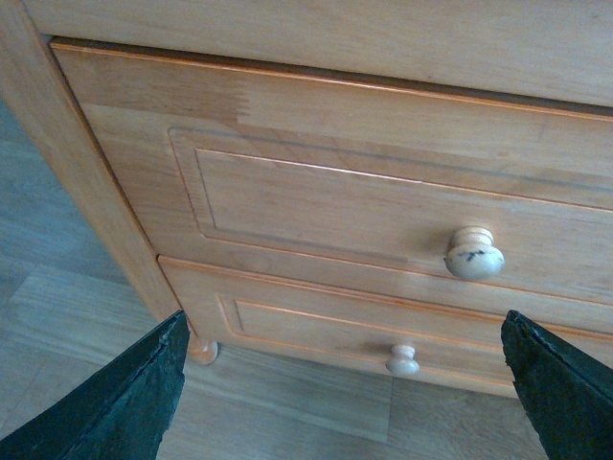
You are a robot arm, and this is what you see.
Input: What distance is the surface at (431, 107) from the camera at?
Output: 5.2 inches
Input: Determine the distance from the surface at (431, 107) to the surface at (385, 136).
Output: 0.8 inches
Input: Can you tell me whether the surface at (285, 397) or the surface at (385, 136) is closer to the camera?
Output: The surface at (385, 136)
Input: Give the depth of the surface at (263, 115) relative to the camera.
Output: 5.8 inches
